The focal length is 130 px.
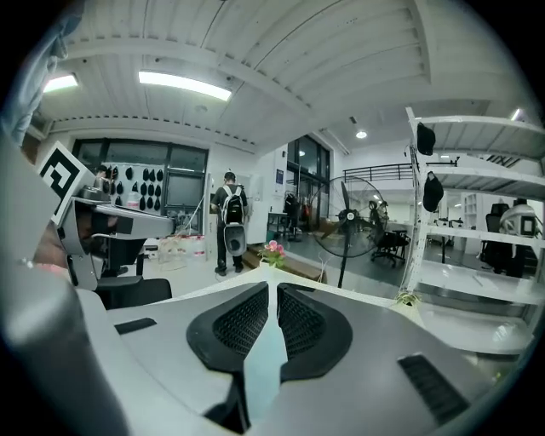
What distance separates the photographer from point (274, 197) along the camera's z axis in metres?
3.866

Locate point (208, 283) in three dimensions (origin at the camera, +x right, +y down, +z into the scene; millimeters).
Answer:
(-947, 907, 1652)

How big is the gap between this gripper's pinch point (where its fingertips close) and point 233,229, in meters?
1.791

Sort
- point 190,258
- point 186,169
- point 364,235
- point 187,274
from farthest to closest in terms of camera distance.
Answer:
1. point 186,169
2. point 190,258
3. point 187,274
4. point 364,235

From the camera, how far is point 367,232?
106.6 cm

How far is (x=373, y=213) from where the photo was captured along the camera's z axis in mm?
1050

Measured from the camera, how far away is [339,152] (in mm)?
6458

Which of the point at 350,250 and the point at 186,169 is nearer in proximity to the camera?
the point at 350,250

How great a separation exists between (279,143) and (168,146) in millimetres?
2645

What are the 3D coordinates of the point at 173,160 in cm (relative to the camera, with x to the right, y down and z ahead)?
(-233.0, -141.3, 238.9)

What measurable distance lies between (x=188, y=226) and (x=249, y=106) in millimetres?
2775

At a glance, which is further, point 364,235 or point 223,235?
point 223,235

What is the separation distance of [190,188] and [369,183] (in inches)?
132.37

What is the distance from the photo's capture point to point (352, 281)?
1428 millimetres

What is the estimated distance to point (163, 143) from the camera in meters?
2.185

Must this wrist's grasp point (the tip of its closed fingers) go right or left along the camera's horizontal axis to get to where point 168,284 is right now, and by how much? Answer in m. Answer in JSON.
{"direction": "left", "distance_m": 0.824}

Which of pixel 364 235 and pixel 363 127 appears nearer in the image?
pixel 364 235

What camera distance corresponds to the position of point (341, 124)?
4448 millimetres

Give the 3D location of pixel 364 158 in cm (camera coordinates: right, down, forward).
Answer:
(497.8, -338.1, 570.6)

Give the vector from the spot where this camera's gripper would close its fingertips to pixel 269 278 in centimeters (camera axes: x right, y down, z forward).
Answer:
(-0.9, 20.2, 43.9)

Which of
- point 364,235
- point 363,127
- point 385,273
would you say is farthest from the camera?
point 363,127

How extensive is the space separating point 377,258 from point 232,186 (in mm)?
2943

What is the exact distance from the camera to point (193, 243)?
222.7 cm

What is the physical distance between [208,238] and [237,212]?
1.049 meters

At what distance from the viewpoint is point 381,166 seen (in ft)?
16.361

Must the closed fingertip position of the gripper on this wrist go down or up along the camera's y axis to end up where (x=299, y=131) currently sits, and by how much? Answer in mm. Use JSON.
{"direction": "up", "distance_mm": 1836}

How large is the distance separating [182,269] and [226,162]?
2.522m
